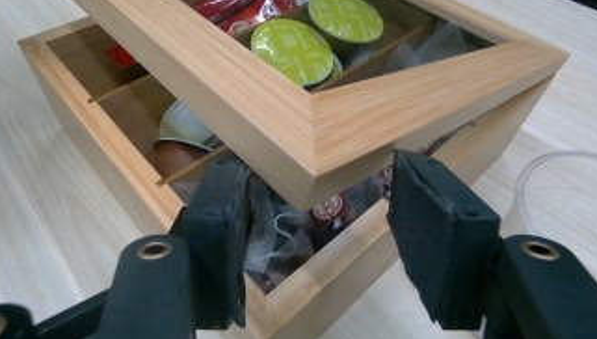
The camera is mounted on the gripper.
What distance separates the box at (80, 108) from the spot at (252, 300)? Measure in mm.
134 millimeters
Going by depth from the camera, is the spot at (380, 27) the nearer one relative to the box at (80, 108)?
nope
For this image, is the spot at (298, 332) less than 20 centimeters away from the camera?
yep
